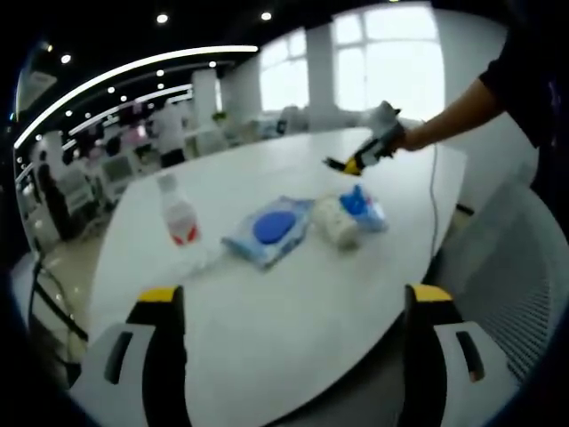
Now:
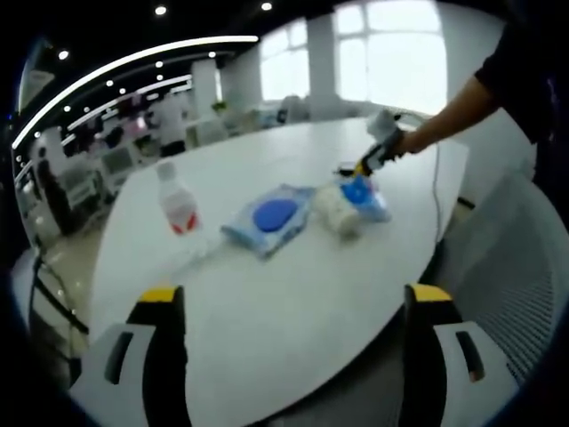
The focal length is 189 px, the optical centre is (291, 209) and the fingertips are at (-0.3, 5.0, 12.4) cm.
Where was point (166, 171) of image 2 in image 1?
[167, 182]
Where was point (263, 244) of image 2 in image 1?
[263, 256]
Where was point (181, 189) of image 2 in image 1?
[182, 200]
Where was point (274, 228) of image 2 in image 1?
[273, 239]
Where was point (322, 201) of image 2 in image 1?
[321, 213]
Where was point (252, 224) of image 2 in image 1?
[252, 236]
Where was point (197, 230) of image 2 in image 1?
[198, 242]
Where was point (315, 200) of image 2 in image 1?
[314, 212]
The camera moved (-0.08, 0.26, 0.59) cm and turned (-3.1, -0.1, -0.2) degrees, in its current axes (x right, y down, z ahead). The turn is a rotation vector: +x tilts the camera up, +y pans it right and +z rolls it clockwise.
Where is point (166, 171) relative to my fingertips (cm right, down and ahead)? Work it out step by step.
Match in image 1: (167, 182)
Lens distortion: too large to triangulate
Depth ≈ 21.8 cm
Right of the camera ≈ -17.4 cm
Down from the camera ≈ -5.3 cm
From the fingertips = (right, down, depth) - fingertips = (-17.4, -5.3, 21.8) - (-0.3, 5.0, 12.4) = (-17.1, -10.3, 9.4) cm
Would closing now pinch that exact spot? no
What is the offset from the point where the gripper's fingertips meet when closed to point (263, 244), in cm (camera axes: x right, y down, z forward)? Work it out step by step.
Match in image 1: (263, 256)
Lens distortion: small
Without the rotation = (263, 256) rotated by (3.1, 0.1, 0.2) degrees = (264, 245)
Shift in x = 264 - 263 = 1 px, too small to triangulate
Depth ≈ 31.3 cm
Right of the camera ≈ -4.6 cm
Down from the camera ≈ 6.0 cm
From the fingertips = (right, down, depth) - fingertips = (-4.6, 6.0, 31.3) - (-0.3, 5.0, 12.4) = (-4.3, 1.0, 18.9) cm
Would closing now pinch that exact spot? no
